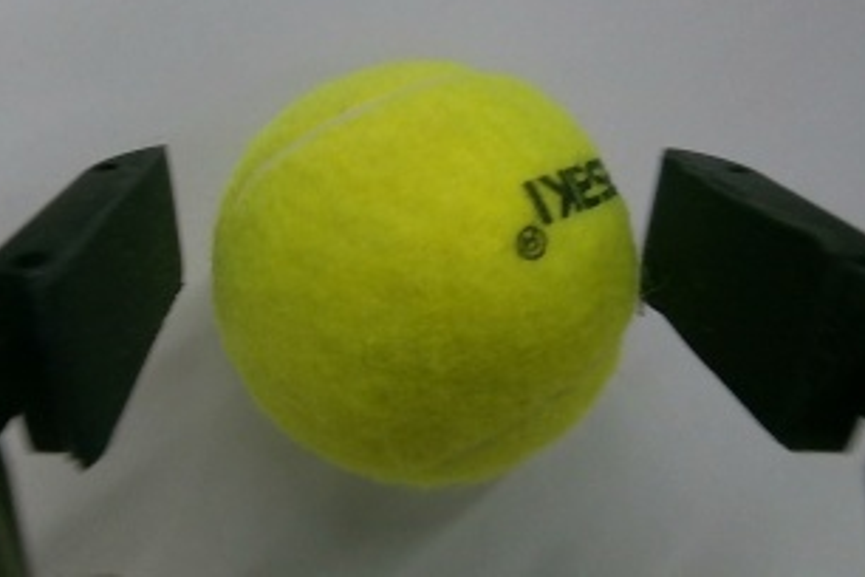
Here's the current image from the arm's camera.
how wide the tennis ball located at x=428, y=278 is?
5.1 cm, roughly.

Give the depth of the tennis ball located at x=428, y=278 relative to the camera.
Looks like 6.9 cm.

